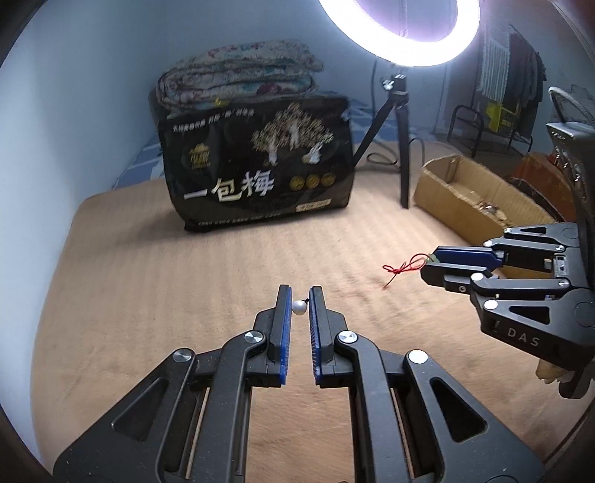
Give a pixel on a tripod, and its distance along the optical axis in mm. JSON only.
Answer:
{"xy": [402, 148], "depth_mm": 302}

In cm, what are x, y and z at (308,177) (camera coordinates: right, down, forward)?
(1.3, -7.1, 27.8)

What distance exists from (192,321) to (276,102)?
0.806 ft

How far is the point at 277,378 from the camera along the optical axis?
65mm

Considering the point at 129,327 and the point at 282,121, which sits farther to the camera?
the point at 282,121

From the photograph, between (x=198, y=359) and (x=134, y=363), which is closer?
(x=198, y=359)

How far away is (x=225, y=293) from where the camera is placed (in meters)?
0.22

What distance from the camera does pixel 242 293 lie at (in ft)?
0.71

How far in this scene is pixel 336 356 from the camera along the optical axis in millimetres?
74

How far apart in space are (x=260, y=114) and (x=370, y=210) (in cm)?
19.7

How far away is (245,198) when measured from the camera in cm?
27.3

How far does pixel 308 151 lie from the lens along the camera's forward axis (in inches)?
10.54

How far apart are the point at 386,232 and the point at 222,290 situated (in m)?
0.21

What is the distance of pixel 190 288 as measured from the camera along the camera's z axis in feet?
0.72

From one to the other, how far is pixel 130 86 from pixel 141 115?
14.1 cm

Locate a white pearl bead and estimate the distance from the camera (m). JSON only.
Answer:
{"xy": [299, 307], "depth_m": 0.120}

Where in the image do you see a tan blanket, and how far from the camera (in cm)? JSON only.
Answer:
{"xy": [148, 297], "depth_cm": 20.6}

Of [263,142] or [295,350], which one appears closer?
[295,350]

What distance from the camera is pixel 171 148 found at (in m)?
0.22

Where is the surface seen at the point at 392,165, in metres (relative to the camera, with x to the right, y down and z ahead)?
(0.194, -0.142, 0.429)
